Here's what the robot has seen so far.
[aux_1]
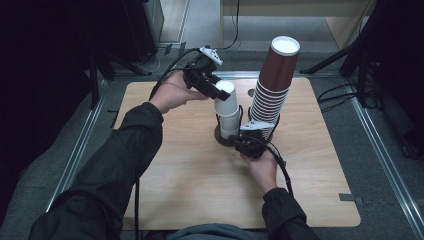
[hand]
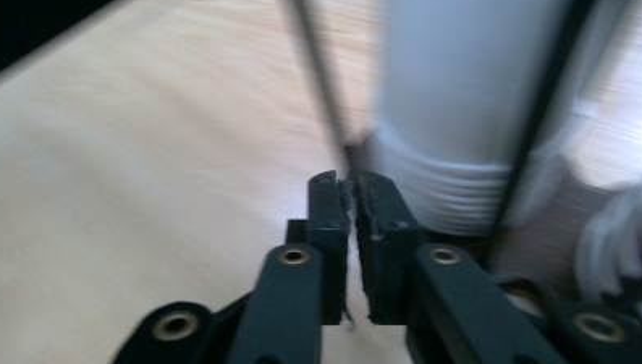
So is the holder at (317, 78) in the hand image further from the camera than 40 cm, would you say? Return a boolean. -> False
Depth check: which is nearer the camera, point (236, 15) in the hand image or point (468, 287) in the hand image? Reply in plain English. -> point (468, 287) in the hand image
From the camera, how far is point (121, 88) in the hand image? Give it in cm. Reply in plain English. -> Point (121, 88) in the hand image sits about 29.7 cm away.
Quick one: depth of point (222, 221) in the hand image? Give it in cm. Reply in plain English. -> It's roughly 19.3 cm from the lens.
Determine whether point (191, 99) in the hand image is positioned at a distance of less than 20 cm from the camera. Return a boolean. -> False
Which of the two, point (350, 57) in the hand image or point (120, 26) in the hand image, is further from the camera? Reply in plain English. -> Point (120, 26) in the hand image sits farther back.
